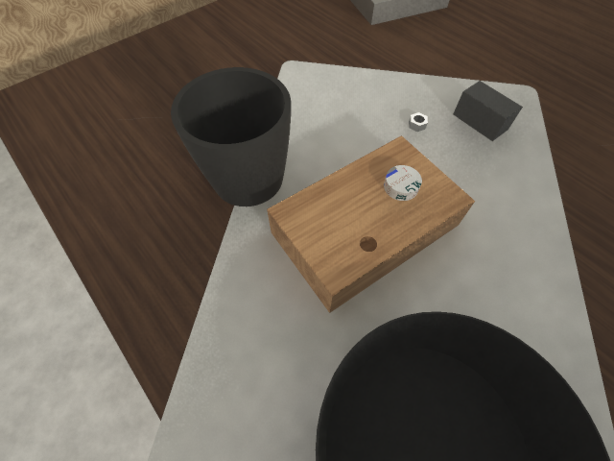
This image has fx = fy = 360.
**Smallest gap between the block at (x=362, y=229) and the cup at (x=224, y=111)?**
2.3 cm

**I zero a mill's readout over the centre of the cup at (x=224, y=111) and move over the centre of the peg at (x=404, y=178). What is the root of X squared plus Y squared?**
13.2 cm

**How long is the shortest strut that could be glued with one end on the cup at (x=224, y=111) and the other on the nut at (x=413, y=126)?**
13.3 cm

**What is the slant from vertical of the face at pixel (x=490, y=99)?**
90°

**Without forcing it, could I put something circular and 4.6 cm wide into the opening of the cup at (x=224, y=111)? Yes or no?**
yes

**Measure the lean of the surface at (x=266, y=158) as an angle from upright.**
6°

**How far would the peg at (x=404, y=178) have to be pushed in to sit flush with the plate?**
1.0 cm

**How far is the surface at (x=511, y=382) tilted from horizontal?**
81°

